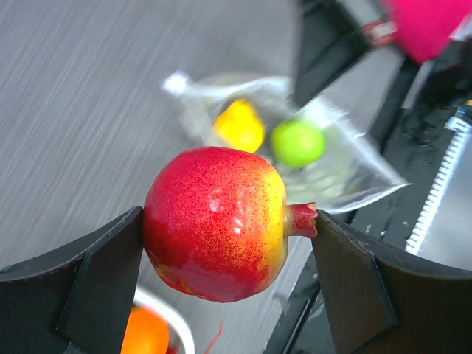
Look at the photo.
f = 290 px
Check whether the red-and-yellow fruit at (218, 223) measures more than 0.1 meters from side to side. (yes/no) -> No.
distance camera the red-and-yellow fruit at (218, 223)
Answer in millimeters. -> Roughly 117 millimeters.
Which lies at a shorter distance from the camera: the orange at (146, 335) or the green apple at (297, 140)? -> Should be the orange.
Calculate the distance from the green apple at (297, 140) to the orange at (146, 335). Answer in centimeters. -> About 31.2 centimeters.
